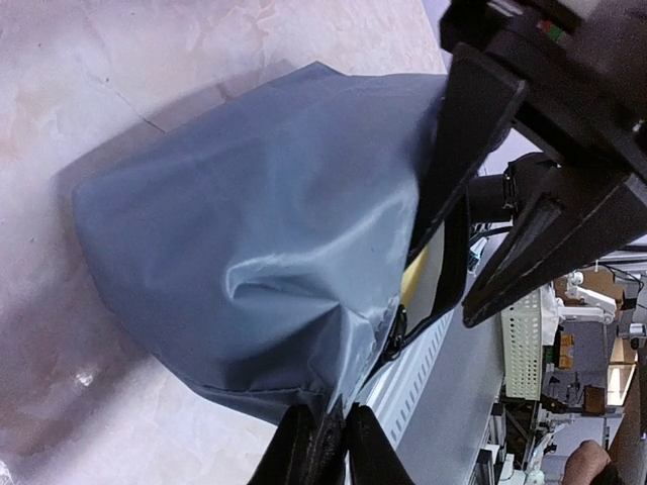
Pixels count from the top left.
For the surface at x=245, y=471 versus the surface at x=249, y=198, closer to the camera is the surface at x=249, y=198.
For the surface at x=610, y=354 versus the surface at x=457, y=403, closer to the camera is the surface at x=457, y=403.
For the surface at x=482, y=365 versus the surface at x=586, y=429, closer to the camera is the surface at x=482, y=365.
The camera is separated from the surface at x=350, y=44 by 25.5cm.
The surface at x=457, y=403 and the surface at x=245, y=471 are 35.9cm apart.
